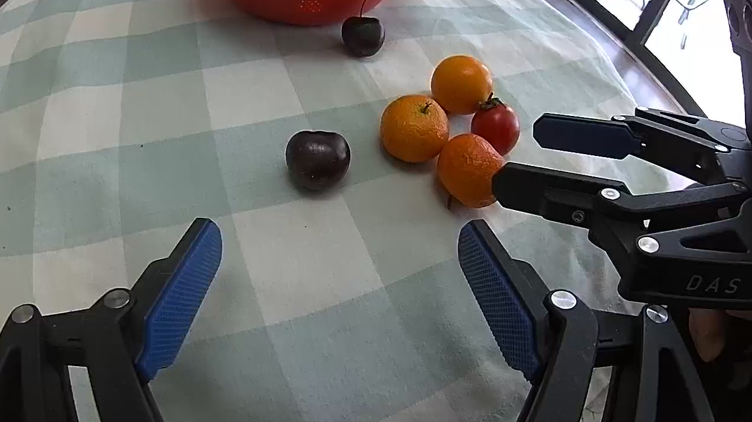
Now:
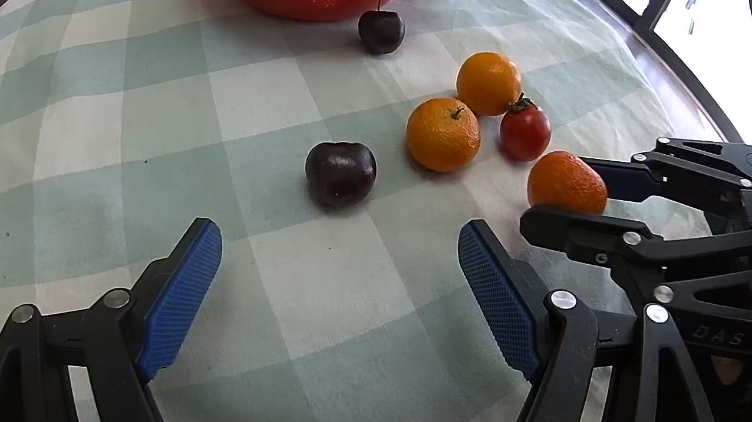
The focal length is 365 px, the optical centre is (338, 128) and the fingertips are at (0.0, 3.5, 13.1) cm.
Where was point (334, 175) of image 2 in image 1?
[310, 159]
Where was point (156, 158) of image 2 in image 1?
[151, 143]
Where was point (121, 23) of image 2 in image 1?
[122, 22]
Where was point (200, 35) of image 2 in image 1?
[195, 35]
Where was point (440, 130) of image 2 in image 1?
[411, 124]
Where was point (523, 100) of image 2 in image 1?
[492, 99]
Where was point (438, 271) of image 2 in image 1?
[408, 253]
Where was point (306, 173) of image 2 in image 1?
[286, 159]
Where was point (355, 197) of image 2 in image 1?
[330, 181]
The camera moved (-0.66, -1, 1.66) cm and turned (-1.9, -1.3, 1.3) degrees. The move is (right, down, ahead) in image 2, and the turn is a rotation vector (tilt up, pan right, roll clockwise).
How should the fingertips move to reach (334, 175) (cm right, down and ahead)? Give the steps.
In image 1: (310, 159)
Lens distortion: small
Corrected for the turn = (310, 159) rotated by (1.9, 1.3, -1.3) degrees = (319, 147)
Parallax in y = 147 - 175 = -28 px
Pixels from centre = 147 - 128 = 19 px
Depth = (focal length * move down - pixels from centre * move ahead) / parallax = (365 * (-1) - 19 * 1.66) / (-28) = (-365 - 31.54) / (-28) = -396.54 / (-28) = 14.2 cm
Right of the camera = (x - centre x) * depth / focal length = (334 - 338) * 14.2 / 365 = -0.2 cm
Down from the camera = (y - centre y) * depth / focal length = (175 - 128) * 14.2 / 365 = 1.8 cm
Offset = (right, down, depth) - fingertips = (-0.2, 1.8, 14.2) - (0.0, 3.5, 13.1) = (-0.2, -1.7, 1.1) cm
Between the fingers? maybe
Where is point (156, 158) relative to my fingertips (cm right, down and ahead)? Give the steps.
In image 1: (151, 143)
Lens distortion: large, but it mostly cancels out here
Corrected for the turn = (151, 143) rotated by (1.9, 1.3, -1.3) degrees = (162, 135)
Parallax in y = 135 - 158 = -23 px
Pixels from centre = 135 - 128 = 7 px
Depth = (focal length * move down - pixels from centre * move ahead) / parallax = (365 * (-1) - 7 * 1.66) / (-23) = (-365 - 11.62) / (-23) = -376.62 / (-23) = 16.4 cm
Right of the camera ~ -9.0 cm
Down from the camera ~ 1.5 cm
Offset = (right, down, depth) - fingertips = (-9.0, 1.5, 16.4) - (0.0, 3.5, 13.1) = (-9.0, -2.0, 3.3) cm
Between the fingers? no
